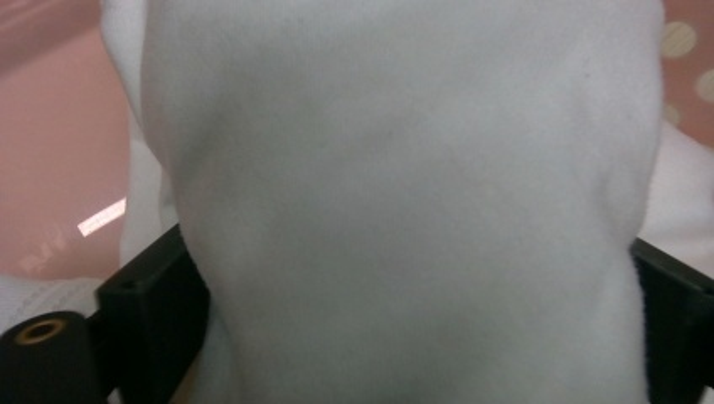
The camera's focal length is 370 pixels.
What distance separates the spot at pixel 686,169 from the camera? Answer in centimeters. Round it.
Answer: 9 centimeters
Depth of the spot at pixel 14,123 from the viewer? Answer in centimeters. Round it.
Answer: 12 centimeters
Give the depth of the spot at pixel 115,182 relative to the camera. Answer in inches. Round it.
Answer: 4 inches
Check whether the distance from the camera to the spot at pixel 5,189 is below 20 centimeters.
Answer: yes
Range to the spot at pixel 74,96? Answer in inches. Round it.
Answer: 5 inches
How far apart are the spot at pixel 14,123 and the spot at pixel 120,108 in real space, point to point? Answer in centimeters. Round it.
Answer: 3 centimeters
